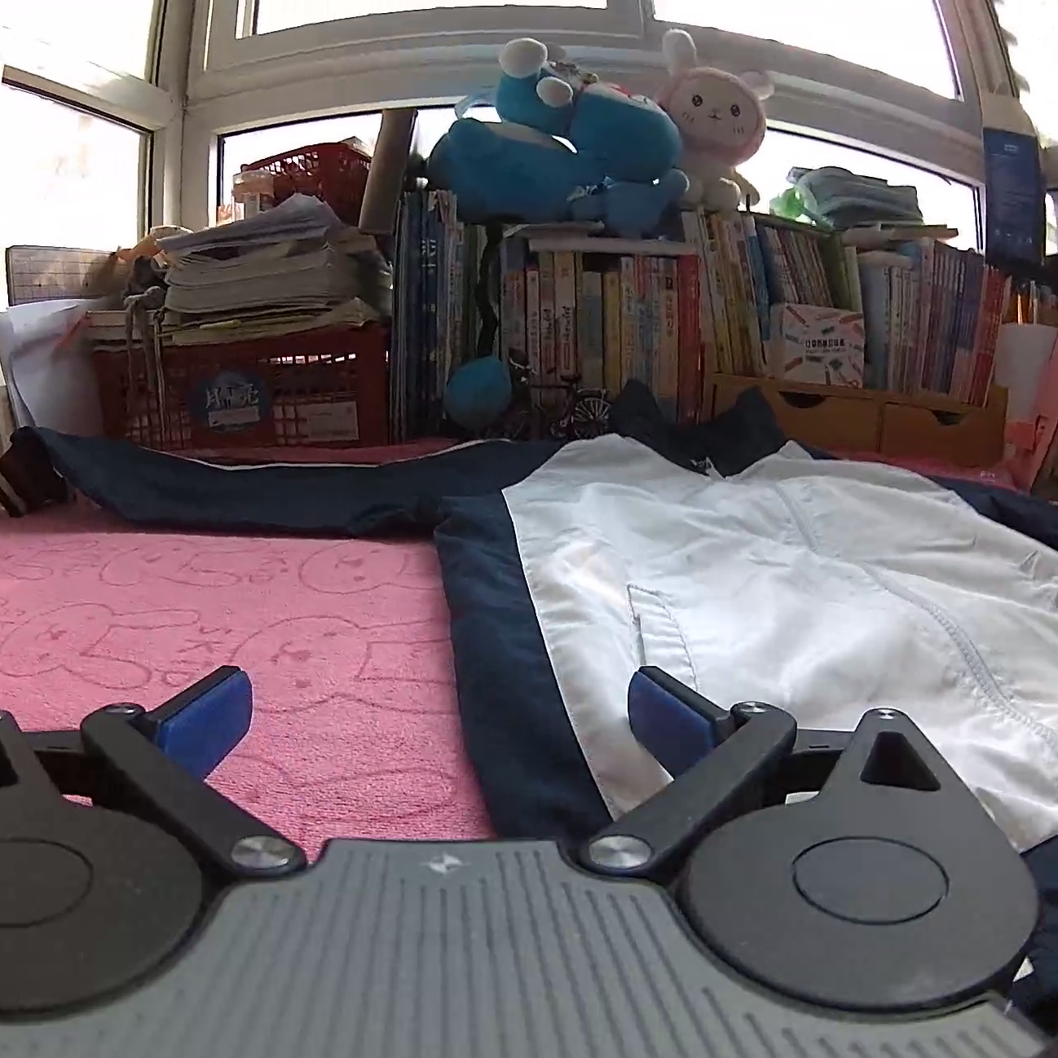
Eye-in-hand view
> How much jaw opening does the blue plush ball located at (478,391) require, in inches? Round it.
3 in
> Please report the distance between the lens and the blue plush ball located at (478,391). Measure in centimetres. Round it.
62 cm
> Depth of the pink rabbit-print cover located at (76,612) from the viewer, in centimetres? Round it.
28 cm
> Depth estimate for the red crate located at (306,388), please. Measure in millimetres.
648 mm
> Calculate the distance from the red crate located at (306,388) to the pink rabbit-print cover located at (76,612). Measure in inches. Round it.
17 in
